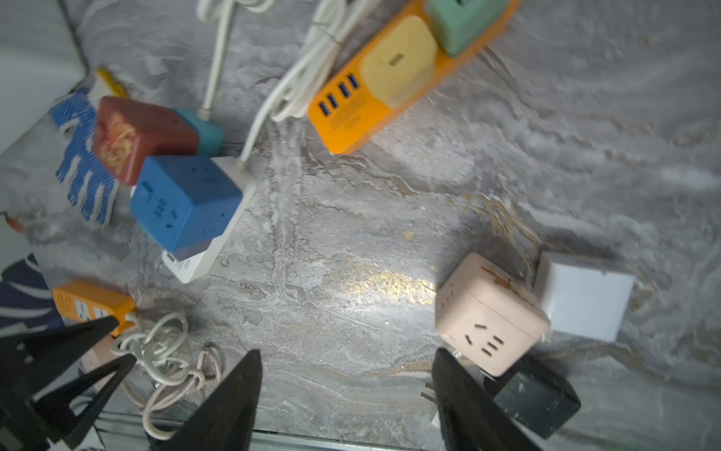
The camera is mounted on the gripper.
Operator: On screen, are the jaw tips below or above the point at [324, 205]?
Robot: below
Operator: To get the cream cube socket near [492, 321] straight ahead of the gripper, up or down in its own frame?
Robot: down
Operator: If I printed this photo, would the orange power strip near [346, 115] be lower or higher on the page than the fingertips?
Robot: higher
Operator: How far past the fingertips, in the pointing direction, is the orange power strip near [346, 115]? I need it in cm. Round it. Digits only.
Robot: 16
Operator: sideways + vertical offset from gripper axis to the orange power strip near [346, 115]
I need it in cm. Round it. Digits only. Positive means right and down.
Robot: -1, -7
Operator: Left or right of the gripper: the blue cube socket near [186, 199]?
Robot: left
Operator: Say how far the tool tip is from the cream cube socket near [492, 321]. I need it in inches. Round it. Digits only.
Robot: 5
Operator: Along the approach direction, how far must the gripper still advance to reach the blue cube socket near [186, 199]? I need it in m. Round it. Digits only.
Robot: 0.13
